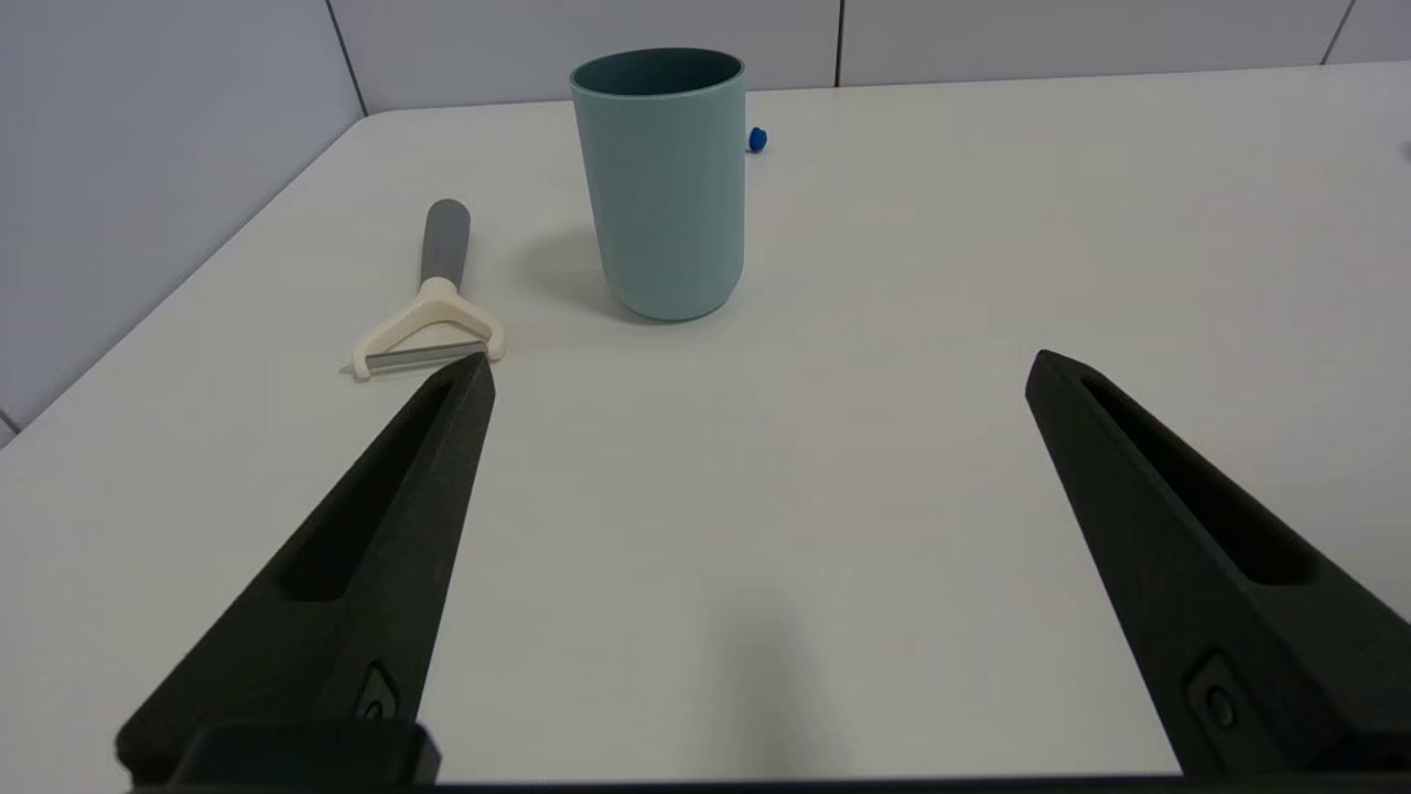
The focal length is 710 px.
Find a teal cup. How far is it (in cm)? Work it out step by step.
Position in the image: (684, 224)
Edges: (656, 48), (664, 319)
Size in pixels = sqrt((664 - 656)**2 + (319 - 48)**2) = 271 px
True size ~ 12.0 cm
Depth = focal length * true size / size in pixels = 710 * 12.0 / 271 = 31.4 cm
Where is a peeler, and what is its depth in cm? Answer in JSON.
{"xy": [438, 304], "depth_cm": 33.9}
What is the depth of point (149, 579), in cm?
23.7
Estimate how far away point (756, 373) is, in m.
0.305
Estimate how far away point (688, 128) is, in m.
0.272
